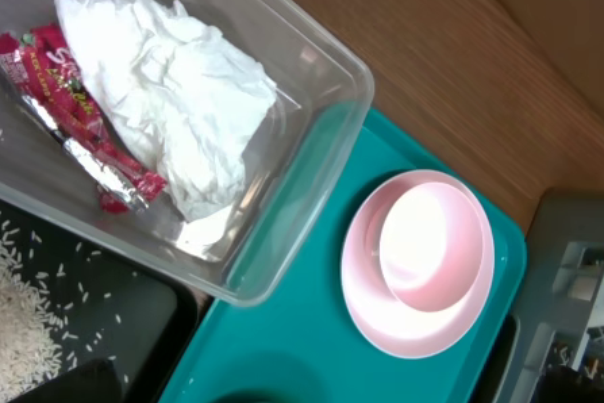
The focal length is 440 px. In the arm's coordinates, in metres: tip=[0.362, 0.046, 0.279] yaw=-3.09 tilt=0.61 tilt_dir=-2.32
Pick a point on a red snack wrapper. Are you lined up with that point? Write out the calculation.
Red snack wrapper: at (37, 62)
Going straight down, the gripper lands at: (181, 264)
Offset right in the picture ≈ -0.083 m
Offset up in the picture ≈ 0.127 m
Picture right, in the arm's axes = (cos(yaw), sin(yaw)) = (cos(-3.09), sin(-3.09)) = (-0.999, -0.052)
Picture up, in the arm's axes = (-sin(yaw), cos(yaw)) = (0.052, -0.999)
Move = offset right * picture right + offset up * picture up = -0.083 * (-0.999, -0.052) + 0.127 * (0.052, -0.999) = (0.090, -0.123) m
Goal = tip + move = (0.362, 0.046) + (0.090, -0.123) = (0.452, -0.077) m
Length of the move = sqrt(0.090^2 + (-0.123)^2) = 0.152 m
Lined up (within 0.02 m)? 0.152 >= 0.02, so no
